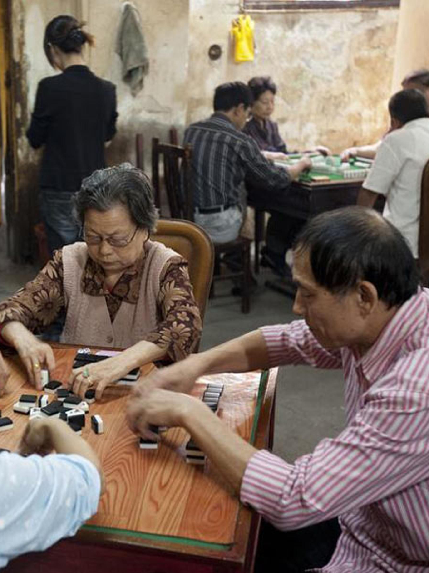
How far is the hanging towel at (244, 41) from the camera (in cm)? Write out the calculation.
Opposite edges: (241, 14), (243, 63)
Physical size: about 38.1 cm
Size in pixels = sqrt((243 - 241)^2 + (63 - 14)^2) = 49 px
Focal length: about 820 px
Depth = focal length * physical size / size in pixels = 820 * 38.1 / 49 = 637.6 cm
